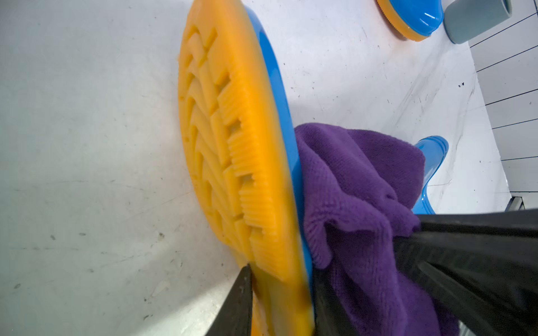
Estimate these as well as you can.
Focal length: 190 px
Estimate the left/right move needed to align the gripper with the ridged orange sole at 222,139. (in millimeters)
Left: 19 mm

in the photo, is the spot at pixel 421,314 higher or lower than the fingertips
Lower

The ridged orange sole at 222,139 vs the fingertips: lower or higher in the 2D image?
Higher

